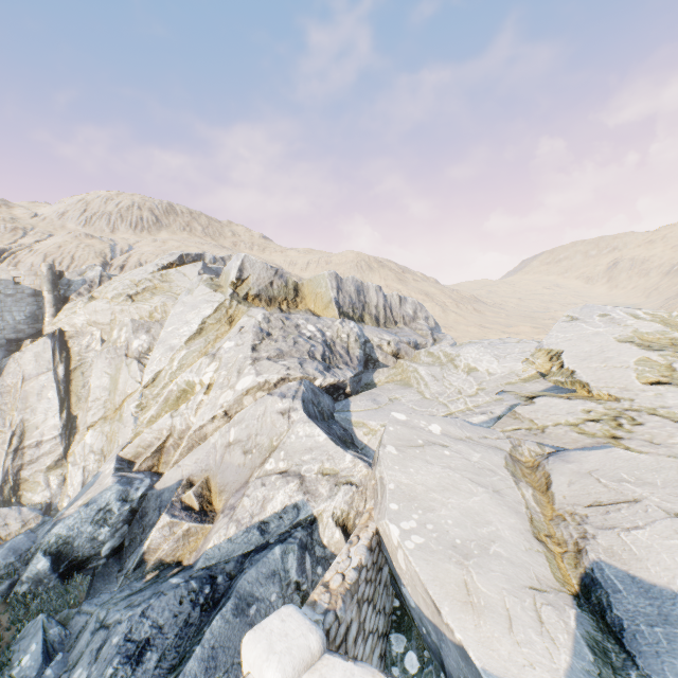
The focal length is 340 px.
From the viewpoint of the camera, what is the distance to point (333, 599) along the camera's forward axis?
4.36m

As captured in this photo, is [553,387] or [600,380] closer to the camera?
[600,380]

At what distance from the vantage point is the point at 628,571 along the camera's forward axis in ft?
13.5

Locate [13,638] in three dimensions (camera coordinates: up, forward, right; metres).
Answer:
(-6.99, 7.92, -7.61)

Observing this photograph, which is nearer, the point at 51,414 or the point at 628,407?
the point at 628,407

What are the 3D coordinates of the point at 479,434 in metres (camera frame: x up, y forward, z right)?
(-2.10, 7.41, 3.07)

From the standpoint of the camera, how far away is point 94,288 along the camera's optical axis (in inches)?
1225

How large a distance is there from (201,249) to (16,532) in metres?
71.3

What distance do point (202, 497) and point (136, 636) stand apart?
4.19 m

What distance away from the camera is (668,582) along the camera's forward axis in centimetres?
381

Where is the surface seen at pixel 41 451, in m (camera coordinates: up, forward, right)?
(-8.09, 24.31, -21.31)

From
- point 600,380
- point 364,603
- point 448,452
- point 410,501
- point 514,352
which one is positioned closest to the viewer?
point 364,603

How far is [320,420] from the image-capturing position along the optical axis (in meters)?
11.1

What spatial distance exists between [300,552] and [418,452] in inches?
118

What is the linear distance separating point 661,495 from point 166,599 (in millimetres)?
8048

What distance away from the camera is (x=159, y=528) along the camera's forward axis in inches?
333

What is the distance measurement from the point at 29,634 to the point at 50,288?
3000cm

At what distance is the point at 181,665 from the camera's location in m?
4.80

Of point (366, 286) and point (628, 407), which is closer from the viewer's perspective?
point (628, 407)

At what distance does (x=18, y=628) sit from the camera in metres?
7.84

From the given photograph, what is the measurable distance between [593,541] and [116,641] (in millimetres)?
7521

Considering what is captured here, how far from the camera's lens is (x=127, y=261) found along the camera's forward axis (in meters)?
62.7

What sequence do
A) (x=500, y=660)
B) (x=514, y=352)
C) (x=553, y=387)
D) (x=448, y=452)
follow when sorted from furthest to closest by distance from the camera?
(x=514, y=352) → (x=553, y=387) → (x=448, y=452) → (x=500, y=660)
